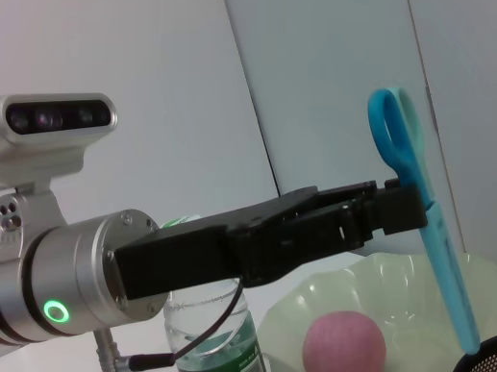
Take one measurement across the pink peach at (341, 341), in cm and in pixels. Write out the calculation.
True size ≈ 6.3 cm
Opposite edges: (304, 341), (384, 341)
Apparent size = 384 - 304 = 80 px
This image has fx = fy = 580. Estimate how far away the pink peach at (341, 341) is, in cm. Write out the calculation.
Depth = focal length × true size / apparent size = 580 × 6.3 / 80 = 45.7 cm
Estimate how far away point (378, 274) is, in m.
0.575
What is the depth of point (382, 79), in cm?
63.2
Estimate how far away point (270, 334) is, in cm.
49.4
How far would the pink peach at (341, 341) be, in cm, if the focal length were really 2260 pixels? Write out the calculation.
Depth = focal length × true size / apparent size = 2260 × 6.3 / 80 = 178.0 cm
